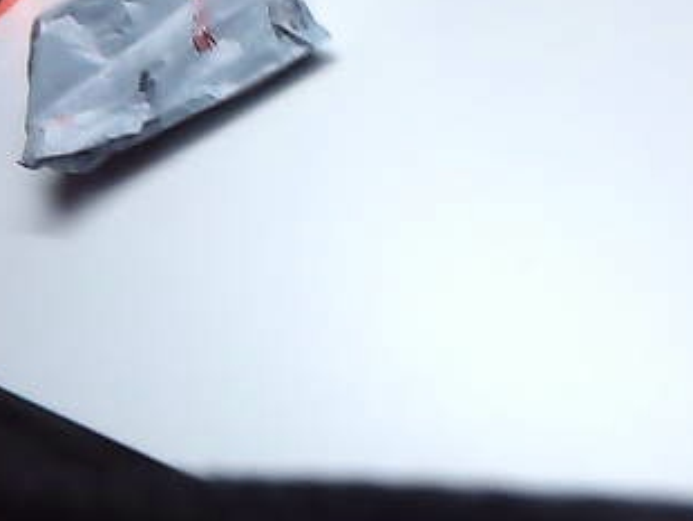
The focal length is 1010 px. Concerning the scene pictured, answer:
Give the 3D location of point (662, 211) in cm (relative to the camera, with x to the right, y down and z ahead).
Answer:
(12.4, -1.9, 39.8)

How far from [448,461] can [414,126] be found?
0.24 m

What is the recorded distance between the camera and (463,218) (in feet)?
1.52

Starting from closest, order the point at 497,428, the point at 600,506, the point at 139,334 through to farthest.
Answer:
the point at 600,506, the point at 497,428, the point at 139,334

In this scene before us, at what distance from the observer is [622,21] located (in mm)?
525

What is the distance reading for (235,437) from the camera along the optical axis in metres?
0.43

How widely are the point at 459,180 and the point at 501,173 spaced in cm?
2.4

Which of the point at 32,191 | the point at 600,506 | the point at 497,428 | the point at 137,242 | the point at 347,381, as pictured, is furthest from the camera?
the point at 32,191

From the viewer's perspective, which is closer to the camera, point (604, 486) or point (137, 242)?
point (604, 486)

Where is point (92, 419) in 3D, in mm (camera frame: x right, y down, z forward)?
(-123, 77, 494)

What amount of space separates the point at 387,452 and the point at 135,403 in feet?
0.53

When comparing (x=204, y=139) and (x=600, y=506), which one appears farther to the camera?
(x=204, y=139)

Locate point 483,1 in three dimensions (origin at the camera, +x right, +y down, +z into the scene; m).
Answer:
(0.083, -0.157, 0.626)

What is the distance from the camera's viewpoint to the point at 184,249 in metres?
0.58

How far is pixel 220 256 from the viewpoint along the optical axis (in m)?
0.55

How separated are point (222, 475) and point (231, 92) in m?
0.34

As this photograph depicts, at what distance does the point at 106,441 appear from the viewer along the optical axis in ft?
1.56

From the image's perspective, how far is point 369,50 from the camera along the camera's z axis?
65.6cm

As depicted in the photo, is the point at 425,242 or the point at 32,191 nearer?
the point at 425,242

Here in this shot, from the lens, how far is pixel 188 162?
669 mm

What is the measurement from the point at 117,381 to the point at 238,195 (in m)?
0.14

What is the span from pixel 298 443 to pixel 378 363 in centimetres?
4.7

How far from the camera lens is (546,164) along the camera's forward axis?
46.2 cm
